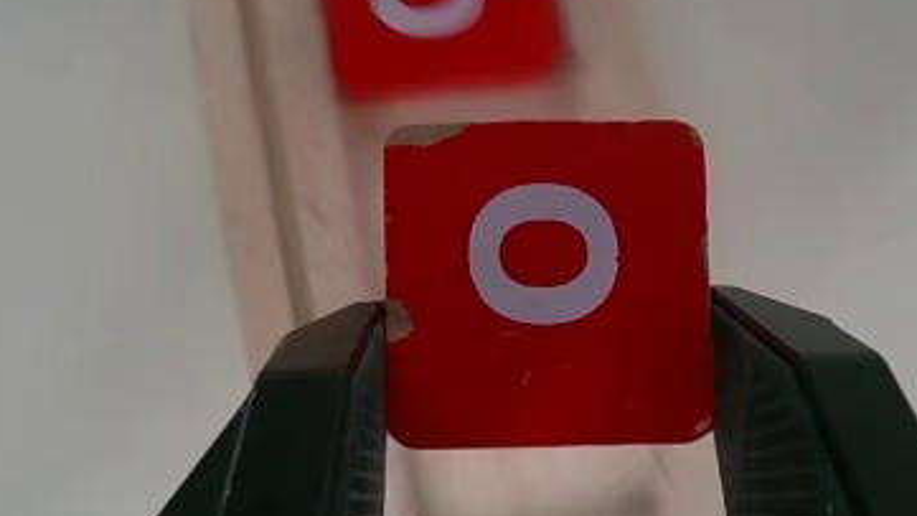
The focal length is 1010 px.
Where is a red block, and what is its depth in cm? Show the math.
Location: (547, 245)
Edge pixels: (546, 122), (552, 442)
Size in pixels = sqrt((552 - 546)^2 + (442 - 122)^2) = 320 px
Actual size ≈ 3.1 cm
Distance from the camera = focal length * actual size / size in pixels = 1010 * 3.1 / 320 = 9.8 cm
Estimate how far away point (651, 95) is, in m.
0.141
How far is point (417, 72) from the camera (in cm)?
13.6
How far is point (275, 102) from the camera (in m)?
0.136
